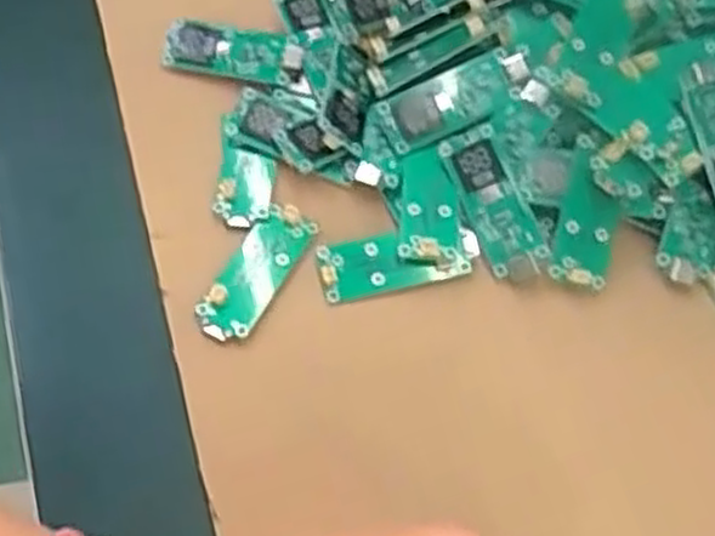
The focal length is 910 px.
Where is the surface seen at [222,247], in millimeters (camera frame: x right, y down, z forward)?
(-45, -7, 303)

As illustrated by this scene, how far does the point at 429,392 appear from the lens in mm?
303

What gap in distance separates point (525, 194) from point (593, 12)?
2.54 inches

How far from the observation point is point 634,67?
29.8cm

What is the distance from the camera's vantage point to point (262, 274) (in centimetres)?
29.5

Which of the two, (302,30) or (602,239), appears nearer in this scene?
(602,239)

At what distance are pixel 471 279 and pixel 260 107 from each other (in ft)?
0.31

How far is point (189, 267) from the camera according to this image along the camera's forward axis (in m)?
0.30

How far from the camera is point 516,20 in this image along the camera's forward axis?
0.32 metres

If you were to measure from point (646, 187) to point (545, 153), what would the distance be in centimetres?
3.4

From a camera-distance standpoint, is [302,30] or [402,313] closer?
[402,313]

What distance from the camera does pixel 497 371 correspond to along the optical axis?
30.2 cm

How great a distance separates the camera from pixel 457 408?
0.995ft

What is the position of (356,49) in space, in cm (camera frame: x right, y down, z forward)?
(0.0, -7.8, 32.6)

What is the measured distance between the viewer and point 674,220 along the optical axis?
29.5 cm

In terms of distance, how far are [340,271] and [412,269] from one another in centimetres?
2.3

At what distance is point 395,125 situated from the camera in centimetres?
30.9

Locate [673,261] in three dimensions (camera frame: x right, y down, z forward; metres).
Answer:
(0.102, -0.002, 0.295)

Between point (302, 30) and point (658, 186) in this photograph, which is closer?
point (658, 186)

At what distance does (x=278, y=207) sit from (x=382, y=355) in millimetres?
60
